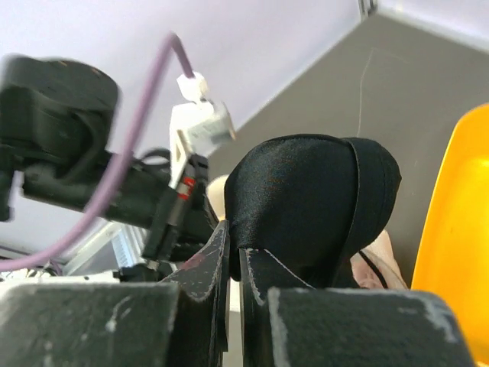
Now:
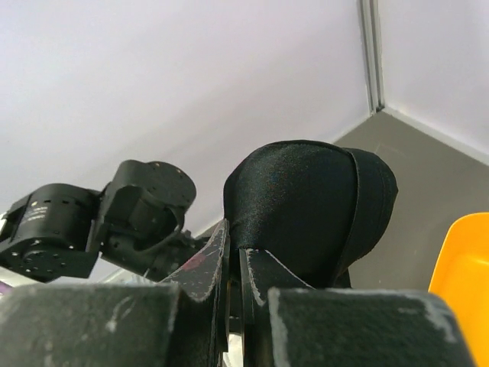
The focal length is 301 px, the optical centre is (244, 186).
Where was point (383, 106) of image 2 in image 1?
[375, 7]
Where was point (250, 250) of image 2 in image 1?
on the gripper
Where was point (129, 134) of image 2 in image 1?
hidden
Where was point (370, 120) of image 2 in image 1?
[362, 25]
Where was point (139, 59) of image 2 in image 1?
out of view
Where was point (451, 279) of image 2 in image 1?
[457, 188]
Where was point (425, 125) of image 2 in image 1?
[426, 21]
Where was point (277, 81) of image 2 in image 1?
out of view
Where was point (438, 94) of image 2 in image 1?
out of view
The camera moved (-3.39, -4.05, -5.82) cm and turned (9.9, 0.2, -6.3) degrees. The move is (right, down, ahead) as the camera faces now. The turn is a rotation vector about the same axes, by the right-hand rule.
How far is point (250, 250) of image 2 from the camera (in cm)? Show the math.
In image 1: it moves with the camera, so can't triangulate
Depth by eye ≈ 10.4 cm
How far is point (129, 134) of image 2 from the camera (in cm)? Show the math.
In image 1: hidden, so can't triangulate
Depth by eye ≈ 60.7 cm
